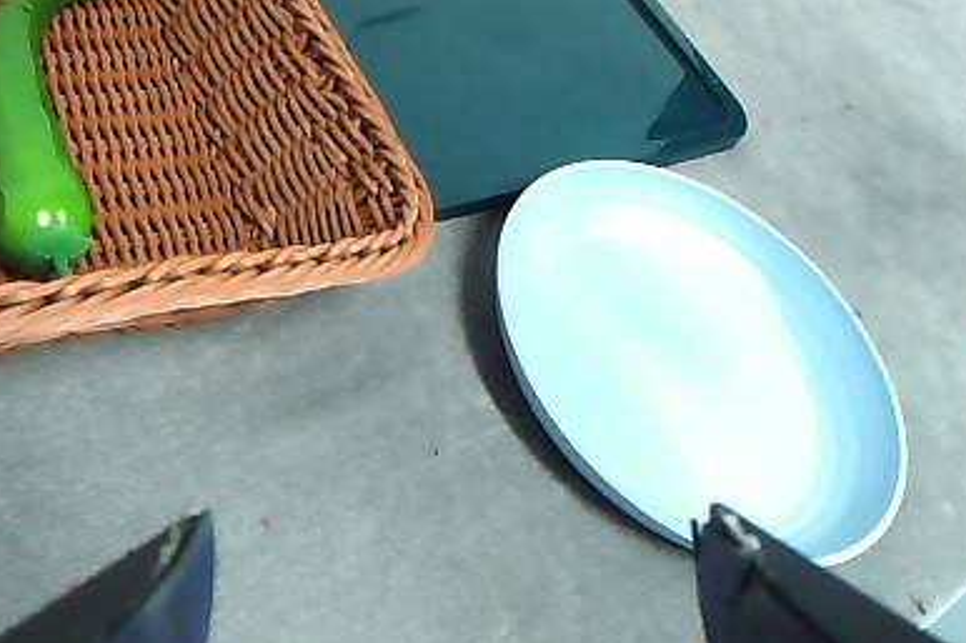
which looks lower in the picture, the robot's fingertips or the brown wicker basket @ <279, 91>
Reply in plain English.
In the picture, the robot's fingertips appear lower than the brown wicker basket @ <279, 91>.
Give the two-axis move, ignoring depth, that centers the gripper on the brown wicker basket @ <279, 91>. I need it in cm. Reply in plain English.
Slide 6.6 cm left and 0.4 cm up.
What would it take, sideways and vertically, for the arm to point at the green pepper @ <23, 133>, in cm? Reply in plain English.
It needs 13.3 cm left and 0.2 cm up.
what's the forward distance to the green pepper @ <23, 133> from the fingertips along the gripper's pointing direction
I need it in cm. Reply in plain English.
Close to 23.1 cm.
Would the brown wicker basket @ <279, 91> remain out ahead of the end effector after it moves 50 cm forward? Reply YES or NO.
NO
